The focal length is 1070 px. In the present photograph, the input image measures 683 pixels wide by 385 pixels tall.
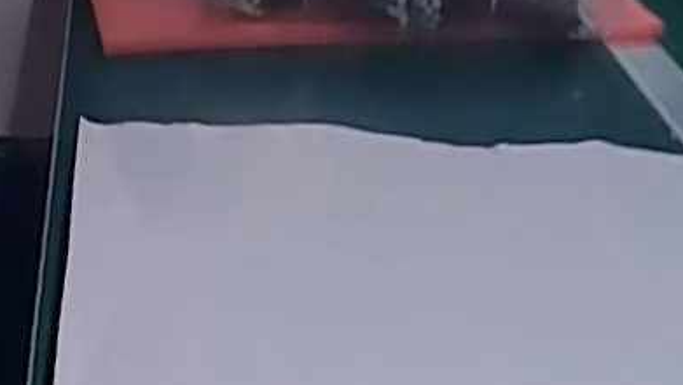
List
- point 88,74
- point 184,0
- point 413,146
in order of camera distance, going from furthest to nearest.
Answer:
1. point 88,74
2. point 184,0
3. point 413,146

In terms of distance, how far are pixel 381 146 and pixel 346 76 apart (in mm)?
139

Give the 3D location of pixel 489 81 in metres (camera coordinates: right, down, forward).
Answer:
(0.092, -0.068, 0.662)

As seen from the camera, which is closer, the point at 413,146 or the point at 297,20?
the point at 413,146

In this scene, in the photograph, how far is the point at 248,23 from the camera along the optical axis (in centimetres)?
63.2

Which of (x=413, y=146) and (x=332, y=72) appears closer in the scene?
(x=413, y=146)

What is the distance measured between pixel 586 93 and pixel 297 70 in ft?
0.58

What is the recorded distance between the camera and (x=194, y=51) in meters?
0.65

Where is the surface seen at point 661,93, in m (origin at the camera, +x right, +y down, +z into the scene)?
(0.197, -0.061, 0.663)

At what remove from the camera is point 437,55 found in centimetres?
66.8

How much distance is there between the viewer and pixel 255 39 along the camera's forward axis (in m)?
0.65

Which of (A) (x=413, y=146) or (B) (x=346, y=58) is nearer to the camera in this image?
(A) (x=413, y=146)

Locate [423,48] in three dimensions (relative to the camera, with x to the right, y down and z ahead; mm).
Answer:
(51, -90, 673)

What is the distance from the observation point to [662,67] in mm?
682

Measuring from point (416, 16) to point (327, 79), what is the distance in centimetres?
7.3

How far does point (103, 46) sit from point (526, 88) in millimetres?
275

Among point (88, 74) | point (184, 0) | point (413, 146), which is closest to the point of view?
point (413, 146)

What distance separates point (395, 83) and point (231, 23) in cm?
10.8

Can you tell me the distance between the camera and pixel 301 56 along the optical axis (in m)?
0.67

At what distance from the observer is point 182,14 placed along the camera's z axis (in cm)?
65.0

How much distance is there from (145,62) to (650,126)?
316 millimetres

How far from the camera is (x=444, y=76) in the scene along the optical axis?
655mm

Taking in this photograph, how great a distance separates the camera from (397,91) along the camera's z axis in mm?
671
